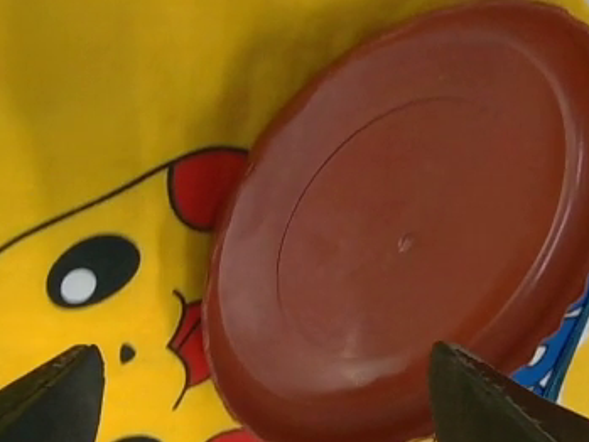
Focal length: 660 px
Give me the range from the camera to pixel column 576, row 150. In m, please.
Estimated at 0.254 m.

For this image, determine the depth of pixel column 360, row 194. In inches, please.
It's roughly 8.6 in from the lens.

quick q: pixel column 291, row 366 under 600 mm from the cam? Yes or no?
Yes.

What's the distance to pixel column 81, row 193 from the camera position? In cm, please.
I'd say 17.7 cm.

